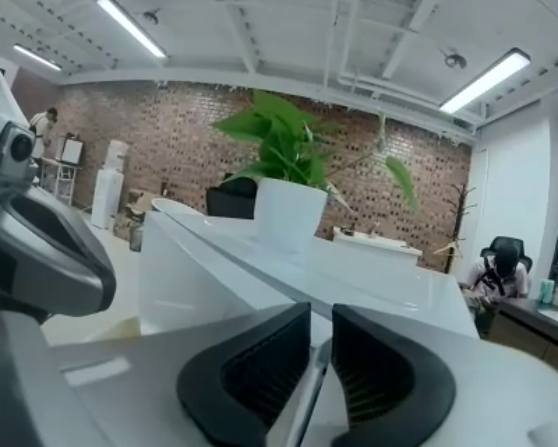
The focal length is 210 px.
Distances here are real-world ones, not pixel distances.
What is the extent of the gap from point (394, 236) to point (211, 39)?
3.699m

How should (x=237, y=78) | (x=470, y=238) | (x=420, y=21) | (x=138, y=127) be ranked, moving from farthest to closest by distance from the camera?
(x=138, y=127)
(x=237, y=78)
(x=470, y=238)
(x=420, y=21)

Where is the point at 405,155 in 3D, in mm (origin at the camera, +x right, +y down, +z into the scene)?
(1699, -930, 2450)

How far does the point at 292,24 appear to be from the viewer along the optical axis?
179.3 centimetres

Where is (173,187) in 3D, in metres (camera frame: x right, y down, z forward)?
(-1.571, -0.503, 3.059)

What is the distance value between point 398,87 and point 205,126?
2.659 metres

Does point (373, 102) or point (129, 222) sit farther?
point (129, 222)

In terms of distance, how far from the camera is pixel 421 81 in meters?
1.910

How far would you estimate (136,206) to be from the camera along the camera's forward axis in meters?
2.771

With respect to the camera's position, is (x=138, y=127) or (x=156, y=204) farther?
(x=138, y=127)

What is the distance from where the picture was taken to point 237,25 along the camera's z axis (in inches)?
72.19

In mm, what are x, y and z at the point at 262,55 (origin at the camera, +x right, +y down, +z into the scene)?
(-328, -2339, 2507)

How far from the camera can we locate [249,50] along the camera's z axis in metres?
2.304

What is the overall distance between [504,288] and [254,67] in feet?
12.466

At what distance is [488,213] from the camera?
179.7cm

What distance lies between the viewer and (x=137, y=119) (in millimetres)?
3118

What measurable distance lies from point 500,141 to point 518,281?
199.7cm

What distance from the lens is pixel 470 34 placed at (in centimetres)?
96.4

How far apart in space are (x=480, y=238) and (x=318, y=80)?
310.8 cm

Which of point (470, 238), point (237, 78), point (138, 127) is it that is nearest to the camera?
point (470, 238)

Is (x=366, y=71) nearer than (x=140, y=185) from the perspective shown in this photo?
Yes

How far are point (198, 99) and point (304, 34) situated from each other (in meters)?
1.818

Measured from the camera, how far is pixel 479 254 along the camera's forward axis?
6.122 feet
